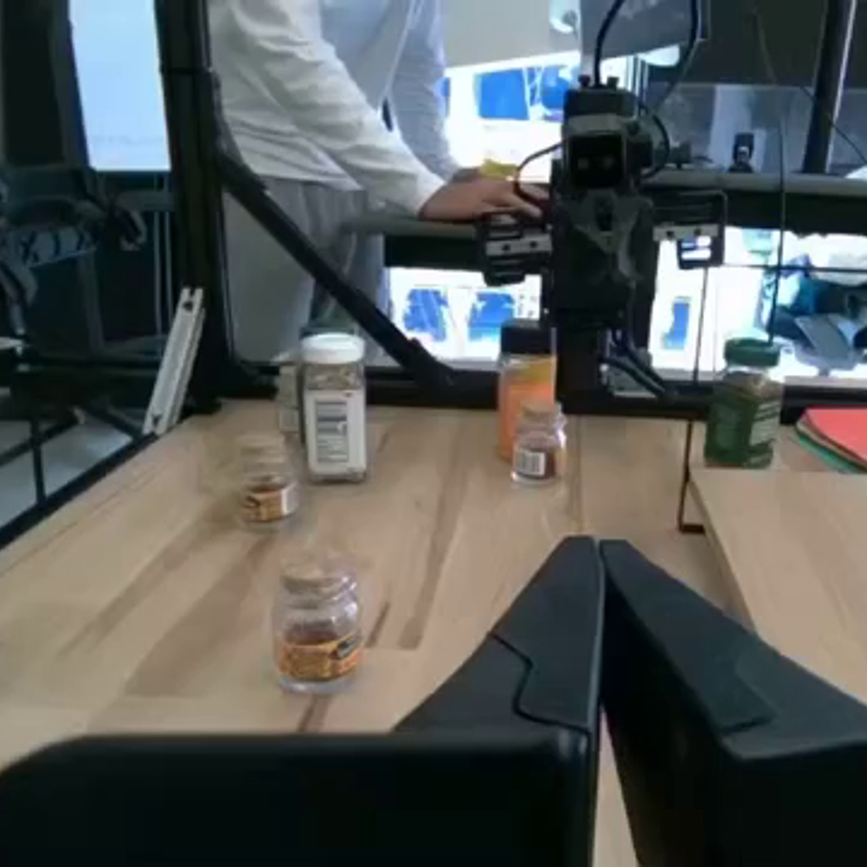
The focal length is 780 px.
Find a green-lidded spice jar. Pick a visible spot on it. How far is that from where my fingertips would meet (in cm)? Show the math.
Where the fingertips would meet: pixel (601, 569), depth ≈ 10.9 cm
Green-lidded spice jar: pixel (747, 393), depth ≈ 60.2 cm
Ahead = object depth - fingertip depth = 60.2 - 10.9 = 49.3 cm
Right of the fingertips ≈ 16.0 cm
Down from the fingertips ≈ -5.1 cm
Straight-line distance = sqrt(ahead^2 + right^2 + down^2) = sqrt(49.3^2 + 16.0^2 + (-5.1)^2) = 52.1 cm
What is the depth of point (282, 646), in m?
0.360
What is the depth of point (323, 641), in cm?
35.8
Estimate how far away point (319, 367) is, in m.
0.557
